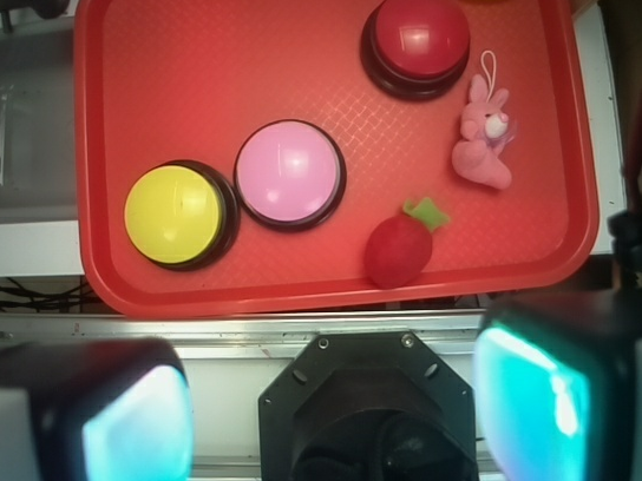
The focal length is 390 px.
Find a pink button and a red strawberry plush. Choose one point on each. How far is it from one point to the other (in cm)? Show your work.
Pink button: pixel (289, 172), depth ≈ 29.6 cm
Red strawberry plush: pixel (398, 249), depth ≈ 28.5 cm
Difference across the image ≈ 9.9 cm
Depth difference = 29.6 - 28.5 = 1.1 cm
Total distance = √(difference across the image² + depth difference²) = √(9.9² + 1.1²) = 10.0 cm
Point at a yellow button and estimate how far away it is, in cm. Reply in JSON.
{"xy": [172, 213], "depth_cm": 29.0}
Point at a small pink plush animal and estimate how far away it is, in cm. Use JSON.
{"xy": [483, 137], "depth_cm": 28.9}
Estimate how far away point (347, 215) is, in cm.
32.2
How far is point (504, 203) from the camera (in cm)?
32.1
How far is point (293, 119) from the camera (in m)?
0.317
